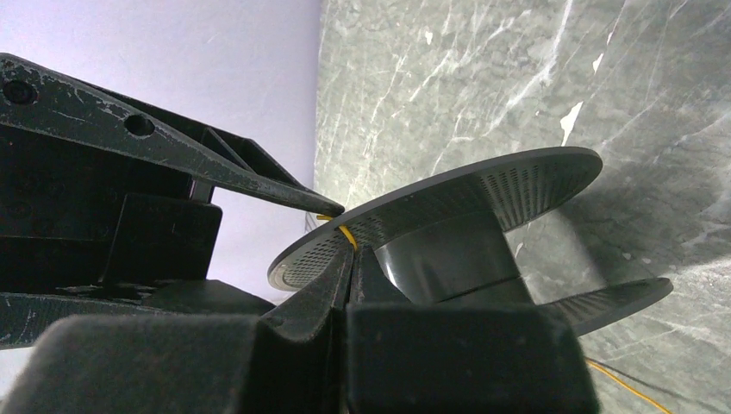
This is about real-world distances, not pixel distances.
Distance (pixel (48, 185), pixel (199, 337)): 14.9 centimeters
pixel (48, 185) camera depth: 13.7 centimeters
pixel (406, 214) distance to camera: 16.7 centimeters
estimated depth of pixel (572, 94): 24.0 centimeters
